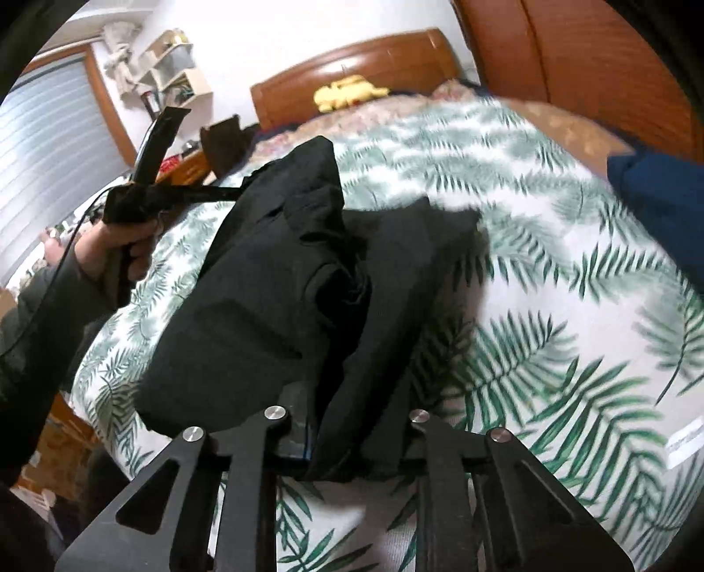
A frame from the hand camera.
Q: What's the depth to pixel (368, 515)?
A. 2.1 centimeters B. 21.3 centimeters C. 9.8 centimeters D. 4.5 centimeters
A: C. 9.8 centimeters
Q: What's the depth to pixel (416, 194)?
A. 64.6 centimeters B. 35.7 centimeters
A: B. 35.7 centimeters
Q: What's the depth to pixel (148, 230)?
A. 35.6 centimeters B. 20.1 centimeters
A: B. 20.1 centimeters
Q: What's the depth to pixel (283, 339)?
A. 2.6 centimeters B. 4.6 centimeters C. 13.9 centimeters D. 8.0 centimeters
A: C. 13.9 centimeters
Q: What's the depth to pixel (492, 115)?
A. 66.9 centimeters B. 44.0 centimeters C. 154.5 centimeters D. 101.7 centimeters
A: B. 44.0 centimeters
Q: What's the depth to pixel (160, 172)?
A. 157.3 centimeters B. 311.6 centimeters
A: A. 157.3 centimeters
